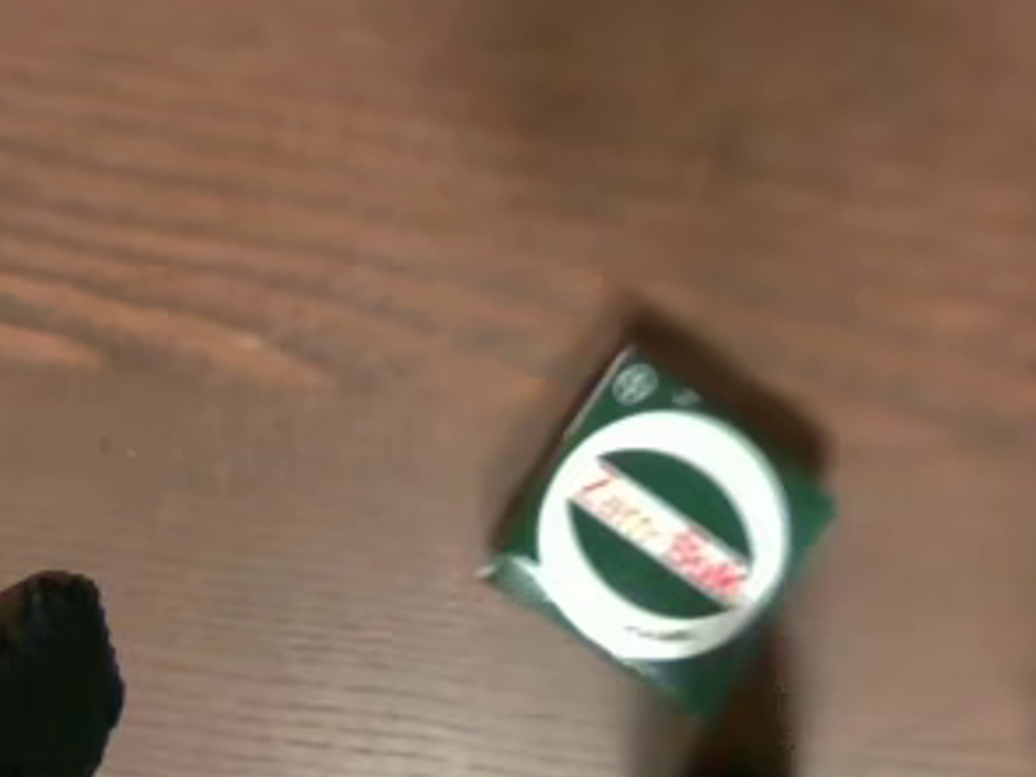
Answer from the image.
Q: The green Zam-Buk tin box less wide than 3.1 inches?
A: yes
